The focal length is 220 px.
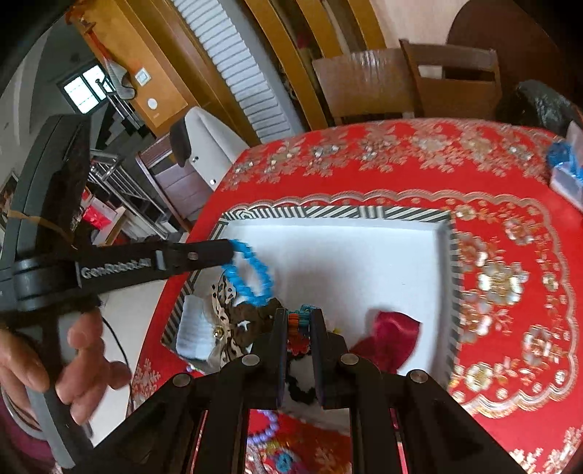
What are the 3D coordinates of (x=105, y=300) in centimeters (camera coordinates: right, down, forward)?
(-235.8, 51.9, 203.8)

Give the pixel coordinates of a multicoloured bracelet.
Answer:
(297, 323)

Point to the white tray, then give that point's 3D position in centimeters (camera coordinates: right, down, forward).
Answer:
[328, 212], at (4.3, -5.7, 27.2)

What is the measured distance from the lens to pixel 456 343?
0.450ft

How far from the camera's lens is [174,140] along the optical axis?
68.2 cm

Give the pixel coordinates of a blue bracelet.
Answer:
[251, 277]

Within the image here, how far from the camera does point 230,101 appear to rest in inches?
32.65

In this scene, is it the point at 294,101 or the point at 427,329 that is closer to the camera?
the point at 427,329

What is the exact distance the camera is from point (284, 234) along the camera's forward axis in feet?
1.04

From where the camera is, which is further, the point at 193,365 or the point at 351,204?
the point at 351,204

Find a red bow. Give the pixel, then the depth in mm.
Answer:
(390,335), 167 mm

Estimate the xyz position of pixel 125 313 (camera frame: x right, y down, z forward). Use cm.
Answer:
(-164.5, 53.6, 169.2)

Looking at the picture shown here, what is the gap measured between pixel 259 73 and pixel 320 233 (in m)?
0.87

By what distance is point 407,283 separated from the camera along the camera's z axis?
213 millimetres

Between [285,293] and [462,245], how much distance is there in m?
0.22

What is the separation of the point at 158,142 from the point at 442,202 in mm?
972

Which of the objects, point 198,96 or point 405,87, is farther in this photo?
point 198,96

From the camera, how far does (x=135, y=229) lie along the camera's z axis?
2.18 meters

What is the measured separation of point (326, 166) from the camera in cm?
37.6

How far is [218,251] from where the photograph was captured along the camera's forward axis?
0.499 feet

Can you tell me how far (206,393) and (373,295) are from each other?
19.5 cm
